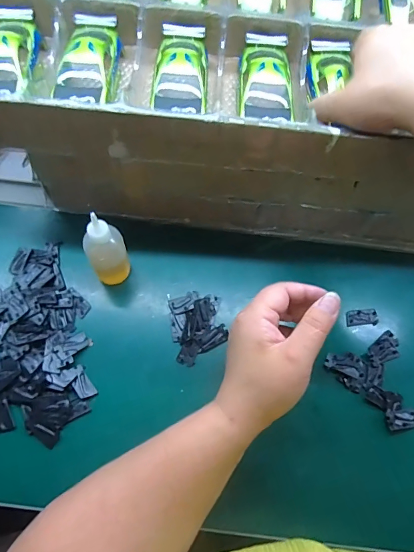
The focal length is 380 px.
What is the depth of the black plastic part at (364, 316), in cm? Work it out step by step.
Opposite edges: (345, 319), (378, 317)
Physical size ≈ 3.6 cm
Apparent size = sqrt((378 - 345)^2 + (319 - 317)^2) = 33 px
Depth = focal length * physical size / apparent size = 380 * 3.6 / 33 = 41.5 cm
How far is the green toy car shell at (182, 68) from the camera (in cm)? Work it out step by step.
Opposite edges: (185, 25), (177, 113)
Physical size ≈ 8.5 cm
Apparent size = sqrt((185 - 177)^2 + (113 - 25)^2) = 88 px
Depth = focal length * physical size / apparent size = 380 * 8.5 / 88 = 36.7 cm
